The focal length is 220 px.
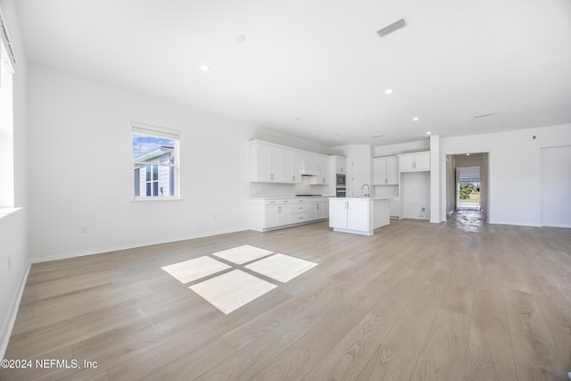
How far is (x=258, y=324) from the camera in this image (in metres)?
1.67

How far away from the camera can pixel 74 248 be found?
11.0 feet

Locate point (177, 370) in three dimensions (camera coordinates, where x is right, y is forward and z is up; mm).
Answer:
(-608, 1229, -1011)

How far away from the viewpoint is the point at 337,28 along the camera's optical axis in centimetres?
241

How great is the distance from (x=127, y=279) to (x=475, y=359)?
3193mm

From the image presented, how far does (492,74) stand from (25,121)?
21.7 feet

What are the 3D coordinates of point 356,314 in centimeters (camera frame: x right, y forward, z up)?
(58, 180, -102)

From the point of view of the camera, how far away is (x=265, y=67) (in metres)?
3.19

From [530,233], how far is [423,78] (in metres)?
4.93

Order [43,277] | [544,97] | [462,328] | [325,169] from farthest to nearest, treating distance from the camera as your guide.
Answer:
[325,169] → [544,97] → [43,277] → [462,328]

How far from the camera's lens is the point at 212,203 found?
5.04 metres

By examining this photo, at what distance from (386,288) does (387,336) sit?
83 cm

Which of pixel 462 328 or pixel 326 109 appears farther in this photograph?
pixel 326 109

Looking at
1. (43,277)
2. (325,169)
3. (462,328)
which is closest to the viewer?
(462,328)

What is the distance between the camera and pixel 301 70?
330 cm

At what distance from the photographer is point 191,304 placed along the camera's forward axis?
6.46ft

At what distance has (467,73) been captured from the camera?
332 centimetres

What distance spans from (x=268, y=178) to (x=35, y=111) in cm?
426

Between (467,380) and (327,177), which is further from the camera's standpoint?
(327,177)

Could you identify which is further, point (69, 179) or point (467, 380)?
point (69, 179)

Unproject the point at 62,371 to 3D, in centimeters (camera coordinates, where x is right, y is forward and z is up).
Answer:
(-126, 124, -102)

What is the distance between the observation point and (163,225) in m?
4.27

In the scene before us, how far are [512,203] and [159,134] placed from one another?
969 centimetres
